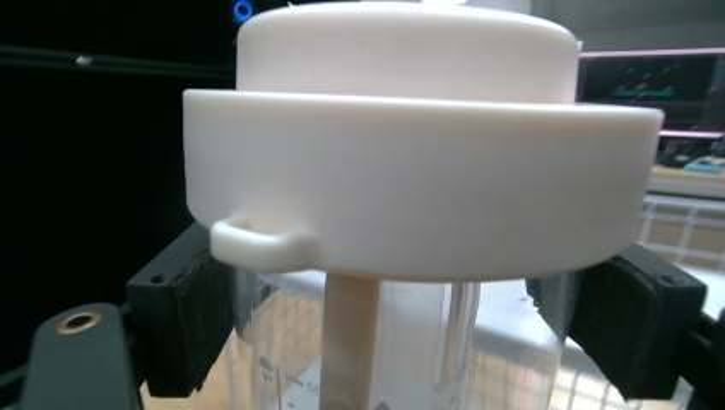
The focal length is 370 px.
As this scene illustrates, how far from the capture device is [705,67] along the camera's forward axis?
145.7cm

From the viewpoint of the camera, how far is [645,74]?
1571 millimetres

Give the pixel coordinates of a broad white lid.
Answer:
[419, 135]

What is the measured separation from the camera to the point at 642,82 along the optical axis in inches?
62.25

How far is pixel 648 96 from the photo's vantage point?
1.57 m

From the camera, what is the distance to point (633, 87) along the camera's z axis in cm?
160.3

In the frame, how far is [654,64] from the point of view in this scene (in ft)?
5.08

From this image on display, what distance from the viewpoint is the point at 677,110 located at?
5.013 ft
